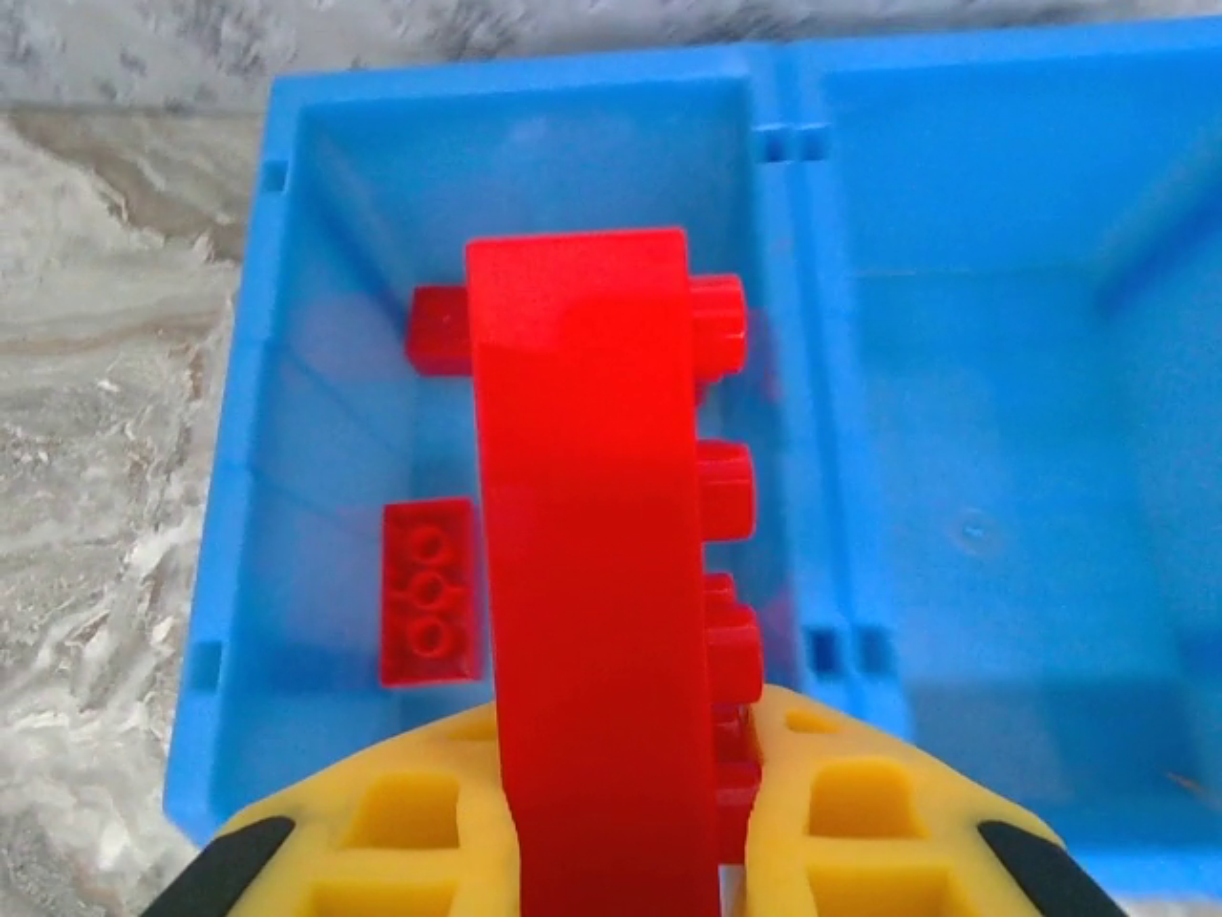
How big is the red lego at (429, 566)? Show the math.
True size ≈ 6.3 cm
Edges: (429, 501), (429, 682)
Size in the image = 682 − 501 = 181 px
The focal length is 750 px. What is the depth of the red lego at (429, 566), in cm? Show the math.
Depth = focal length × true size ÷ size in the image = 750 × 6.3 ÷ 181 = 26.1 cm
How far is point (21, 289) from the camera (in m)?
0.341
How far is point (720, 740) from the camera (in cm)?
7.7
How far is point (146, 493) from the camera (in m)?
0.307
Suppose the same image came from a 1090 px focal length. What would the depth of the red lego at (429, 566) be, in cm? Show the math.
Depth = focal length × true size ÷ size in the image = 1090 × 6.3 ÷ 181 = 37.9 cm
